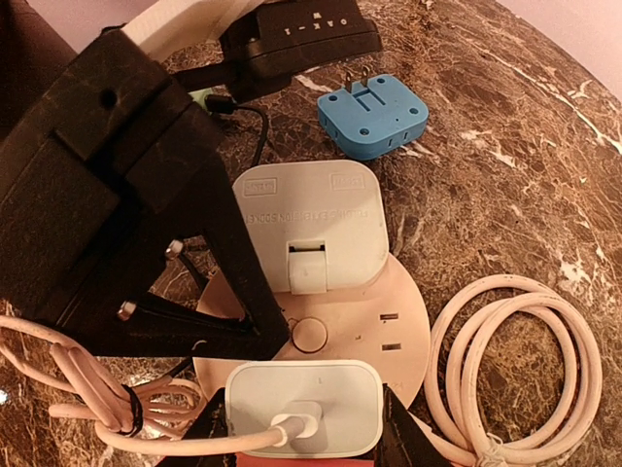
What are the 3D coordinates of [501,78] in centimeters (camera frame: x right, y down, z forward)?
(17.6, -13.7, 23.5)

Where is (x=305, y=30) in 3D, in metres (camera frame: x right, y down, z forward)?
(0.001, -0.057, 0.082)

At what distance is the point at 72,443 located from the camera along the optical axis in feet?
0.44

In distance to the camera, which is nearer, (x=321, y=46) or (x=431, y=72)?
(x=321, y=46)

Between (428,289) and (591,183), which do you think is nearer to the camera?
(428,289)

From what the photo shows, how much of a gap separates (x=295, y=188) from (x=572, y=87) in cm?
31.4

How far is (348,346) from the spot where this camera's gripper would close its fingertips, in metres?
0.04

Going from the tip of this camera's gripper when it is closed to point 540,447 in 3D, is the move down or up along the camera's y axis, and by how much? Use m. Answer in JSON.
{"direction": "down", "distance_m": 0.059}

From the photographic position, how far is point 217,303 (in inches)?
5.27

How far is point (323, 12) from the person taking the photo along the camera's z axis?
0.08 m

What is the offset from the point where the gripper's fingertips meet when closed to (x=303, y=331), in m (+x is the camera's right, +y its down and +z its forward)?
(0.000, -0.014, 0.033)

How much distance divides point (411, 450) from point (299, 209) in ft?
0.32

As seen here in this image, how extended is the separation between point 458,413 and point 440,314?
5.0 cm

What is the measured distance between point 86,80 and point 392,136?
0.18 m

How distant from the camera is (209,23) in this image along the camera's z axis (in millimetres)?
74

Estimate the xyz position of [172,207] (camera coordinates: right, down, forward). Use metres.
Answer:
(-0.029, -0.006, 0.071)

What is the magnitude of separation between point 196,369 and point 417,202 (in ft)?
0.48

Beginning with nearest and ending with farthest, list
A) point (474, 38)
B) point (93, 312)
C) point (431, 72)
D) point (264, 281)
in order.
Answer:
point (93, 312) → point (264, 281) → point (431, 72) → point (474, 38)

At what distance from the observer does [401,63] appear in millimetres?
245

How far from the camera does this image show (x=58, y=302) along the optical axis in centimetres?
6.0

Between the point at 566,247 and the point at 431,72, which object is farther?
the point at 431,72

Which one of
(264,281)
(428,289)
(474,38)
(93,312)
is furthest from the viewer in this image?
(474,38)

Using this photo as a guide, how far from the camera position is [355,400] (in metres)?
0.08

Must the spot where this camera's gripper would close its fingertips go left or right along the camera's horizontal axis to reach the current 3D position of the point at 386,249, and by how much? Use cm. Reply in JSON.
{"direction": "right", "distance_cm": 3.2}

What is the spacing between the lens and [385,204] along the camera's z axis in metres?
0.19

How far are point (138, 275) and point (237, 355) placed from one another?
0.05 m

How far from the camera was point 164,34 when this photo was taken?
0.06 metres
